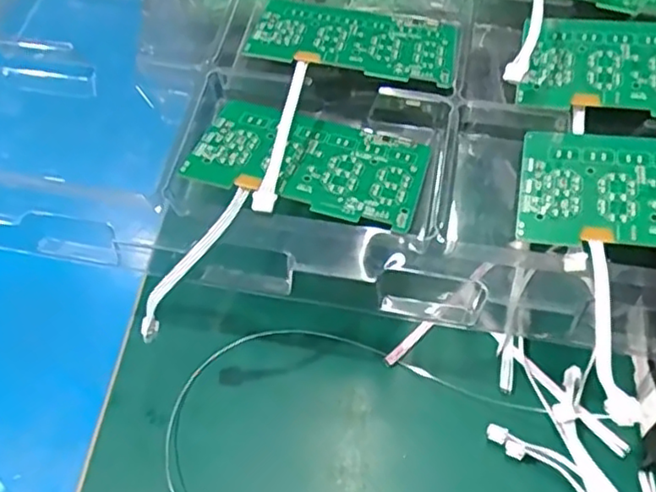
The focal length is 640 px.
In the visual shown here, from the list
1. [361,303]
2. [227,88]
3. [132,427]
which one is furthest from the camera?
[227,88]

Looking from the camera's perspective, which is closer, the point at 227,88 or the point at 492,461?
the point at 492,461

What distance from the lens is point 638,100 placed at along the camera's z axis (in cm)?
38.9

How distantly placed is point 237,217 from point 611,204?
0.666ft

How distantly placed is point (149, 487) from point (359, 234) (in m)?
0.185

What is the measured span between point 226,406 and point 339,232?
129 mm

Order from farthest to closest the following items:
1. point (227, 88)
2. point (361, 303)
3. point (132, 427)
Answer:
1. point (227, 88)
2. point (132, 427)
3. point (361, 303)

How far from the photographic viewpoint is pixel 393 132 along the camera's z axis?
0.411 metres

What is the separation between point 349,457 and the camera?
0.376 metres

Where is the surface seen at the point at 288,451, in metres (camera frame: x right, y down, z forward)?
(-0.023, 0.120, 0.378)

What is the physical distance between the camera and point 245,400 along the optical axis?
388 mm

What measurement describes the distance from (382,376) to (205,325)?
0.383 ft

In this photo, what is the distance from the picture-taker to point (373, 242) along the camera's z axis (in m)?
0.336

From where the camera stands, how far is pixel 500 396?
385 mm

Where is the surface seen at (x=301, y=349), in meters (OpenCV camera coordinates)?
(-0.017, 0.065, 0.407)

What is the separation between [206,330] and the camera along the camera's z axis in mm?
412

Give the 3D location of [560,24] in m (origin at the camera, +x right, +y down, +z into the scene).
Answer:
(0.155, -0.148, 0.431)

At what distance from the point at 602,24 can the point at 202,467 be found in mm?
377

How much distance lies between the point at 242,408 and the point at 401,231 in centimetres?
14.5

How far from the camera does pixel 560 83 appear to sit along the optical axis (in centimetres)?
40.3

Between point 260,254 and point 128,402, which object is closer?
point 260,254

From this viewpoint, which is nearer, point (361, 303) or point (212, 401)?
point (361, 303)

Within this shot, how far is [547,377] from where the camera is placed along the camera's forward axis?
391 millimetres
